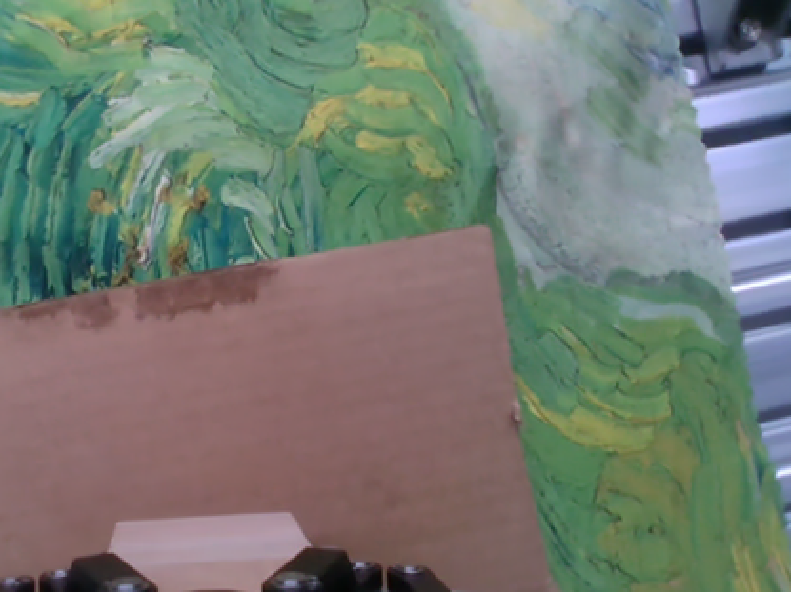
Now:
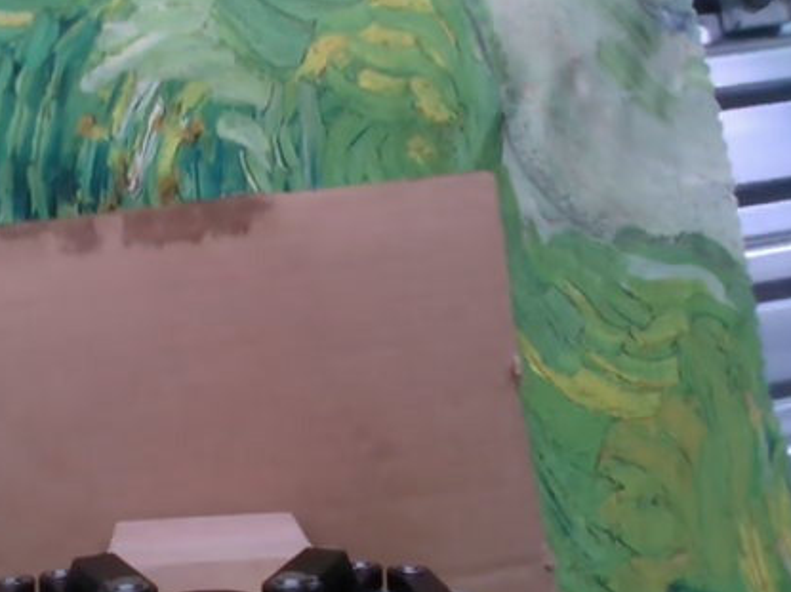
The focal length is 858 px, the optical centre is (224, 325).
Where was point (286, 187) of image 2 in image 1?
[290, 249]
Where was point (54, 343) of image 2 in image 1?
[77, 415]
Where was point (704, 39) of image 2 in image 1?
[690, 80]
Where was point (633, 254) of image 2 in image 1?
[625, 295]
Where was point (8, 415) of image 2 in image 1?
[38, 486]
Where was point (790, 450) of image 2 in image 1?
[779, 473]
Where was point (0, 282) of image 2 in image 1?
[23, 359]
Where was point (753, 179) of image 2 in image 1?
[741, 215]
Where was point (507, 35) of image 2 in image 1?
[499, 88]
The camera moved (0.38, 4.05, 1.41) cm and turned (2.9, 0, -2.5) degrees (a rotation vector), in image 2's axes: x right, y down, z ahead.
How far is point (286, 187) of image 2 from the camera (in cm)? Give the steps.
Same point in image 1: (290, 249)
Lens distortion: small
With the camera's turn undone = (290, 249) rotated by (-2.9, 0, 2.5) degrees = (292, 296)
Parallax in y = 296 - 187 = 109 px
Pixels from centre = 296 - 325 = -29 px
Depth = (focal length * move down - pixels from centre * move ahead) / parallax = (858 * 4.05 - (-29) * 1.41) / 109 = (3474.9 - (-40.89)) / 109 = 3515.79 / 109 = 32.3 cm
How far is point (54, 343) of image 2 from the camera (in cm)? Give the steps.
Same point in image 1: (77, 415)
Lens distortion: small
With the camera's turn undone = (77, 415) rotated by (-2.9, 0, 2.5) degrees = (71, 453)
Parallax in y = 453 - 343 = 110 px
Pixels from centre = 453 - 325 = 128 px
Depth = (focal length * move down - pixels from centre * move ahead) / parallax = (858 * 4.05 - 128 * 1.41) / 110 = (3474.9 - 180.48) / 110 = 3294.42 / 110 = 29.9 cm
